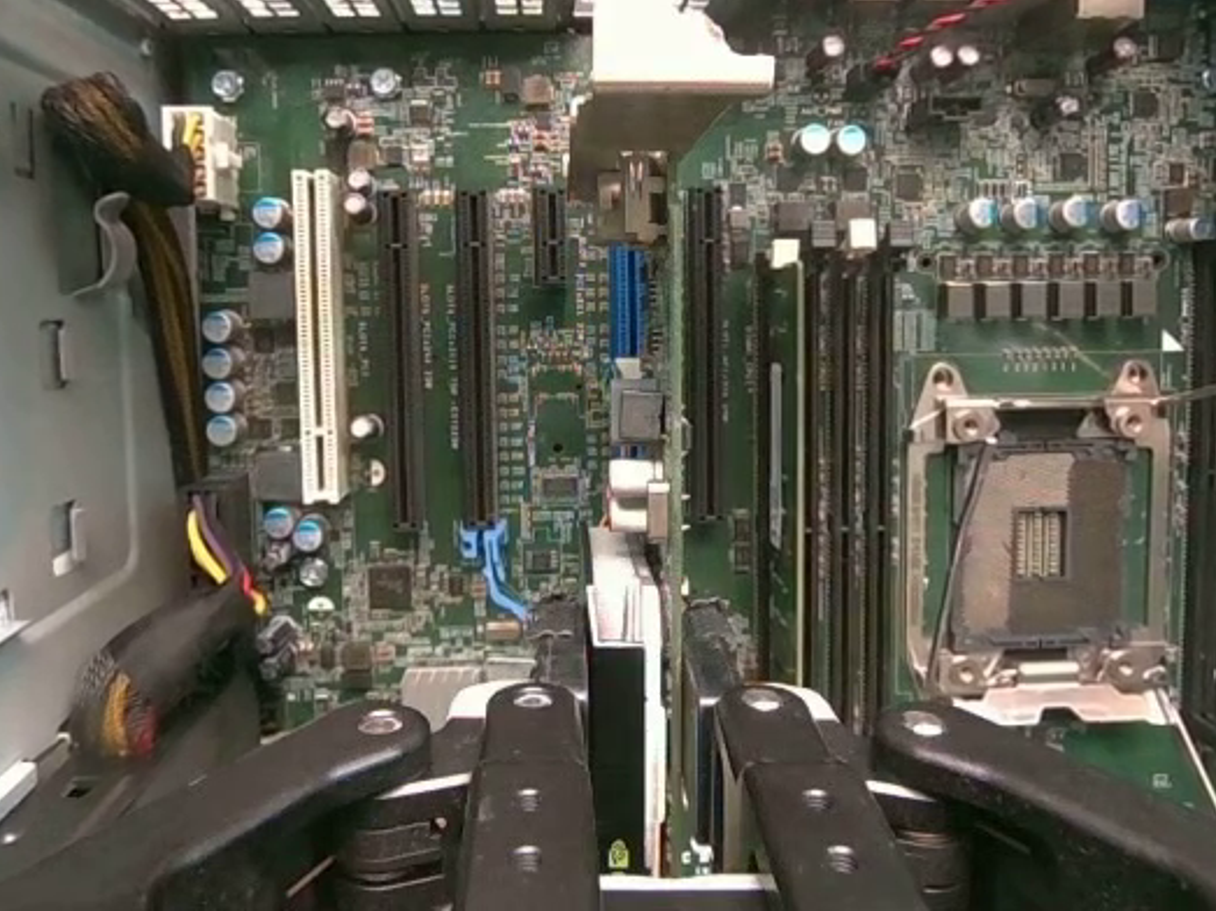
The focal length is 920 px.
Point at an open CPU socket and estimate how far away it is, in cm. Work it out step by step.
Location: (1040, 540)
Opposite edges: (1038, 396), (1038, 719)
Apparent size = 719 − 396 = 323 px
Actual size ≈ 8.9 cm
Distance = focal length × actual size / apparent size = 920 × 8.9 / 323 = 25.3 cm
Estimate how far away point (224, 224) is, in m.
0.244
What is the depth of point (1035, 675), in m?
0.255
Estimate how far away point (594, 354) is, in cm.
25.1
